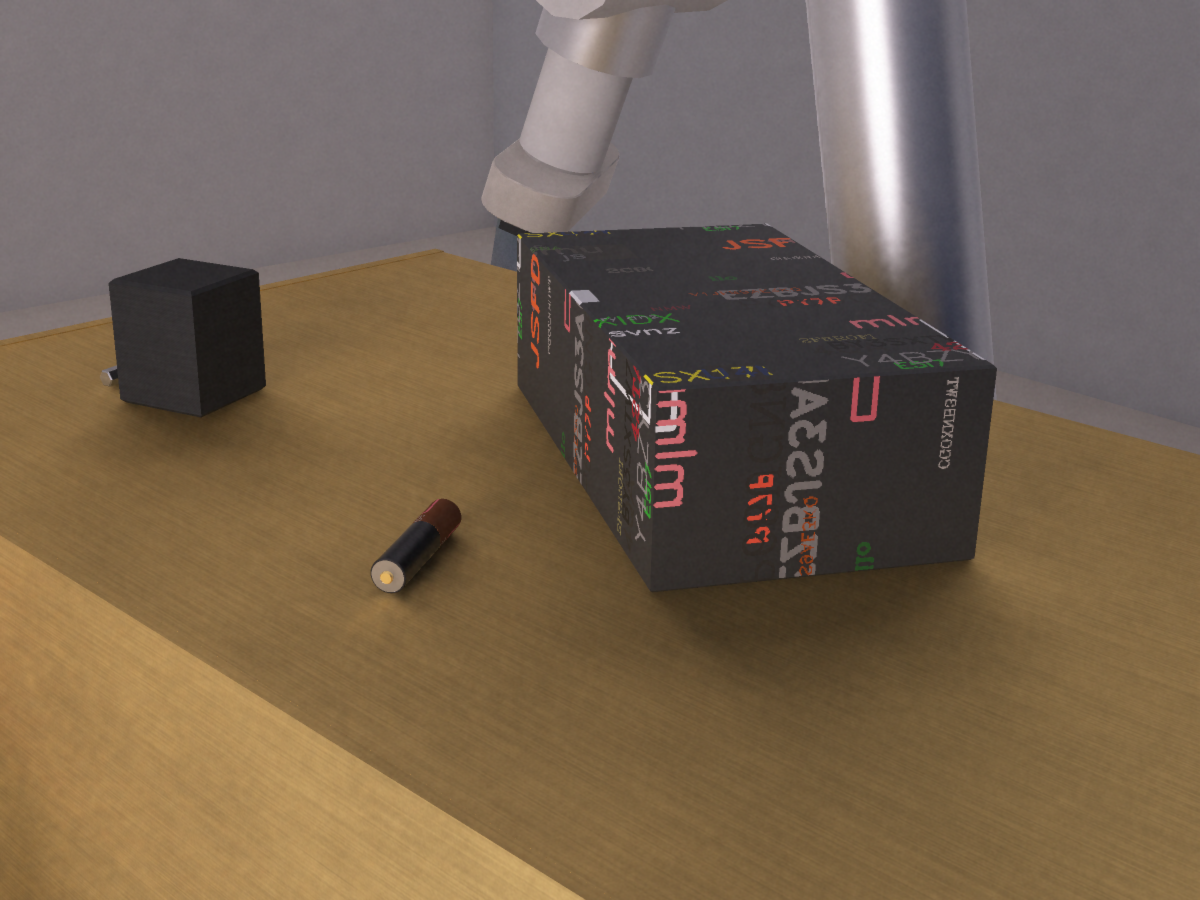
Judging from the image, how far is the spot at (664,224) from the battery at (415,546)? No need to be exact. roughly 3.97 m
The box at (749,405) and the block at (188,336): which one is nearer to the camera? It looks like the box is nearer.
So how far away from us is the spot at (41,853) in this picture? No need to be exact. Roughly 0.49 m.
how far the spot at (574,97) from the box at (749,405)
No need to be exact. approx 0.47 m
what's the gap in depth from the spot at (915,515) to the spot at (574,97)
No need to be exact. 0.40 m more distance.
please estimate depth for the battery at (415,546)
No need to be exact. Estimated at 0.42 m.
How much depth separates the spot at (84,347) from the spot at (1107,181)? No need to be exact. Something like 2.66 m.
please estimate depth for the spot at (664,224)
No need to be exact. It's roughly 4.33 m from the lens.
